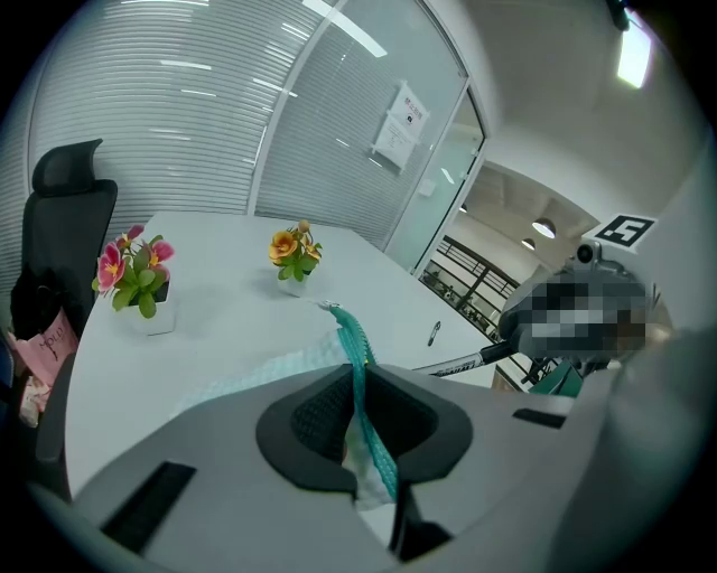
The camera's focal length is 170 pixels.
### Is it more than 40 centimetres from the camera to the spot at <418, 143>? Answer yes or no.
yes

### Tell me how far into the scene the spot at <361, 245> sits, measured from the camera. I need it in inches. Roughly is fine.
about 34 inches

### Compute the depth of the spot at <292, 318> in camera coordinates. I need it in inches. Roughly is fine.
about 12 inches

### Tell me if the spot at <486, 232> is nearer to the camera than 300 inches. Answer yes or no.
yes

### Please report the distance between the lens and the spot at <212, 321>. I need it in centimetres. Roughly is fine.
about 23 centimetres

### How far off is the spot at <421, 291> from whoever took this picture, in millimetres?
about 665 millimetres

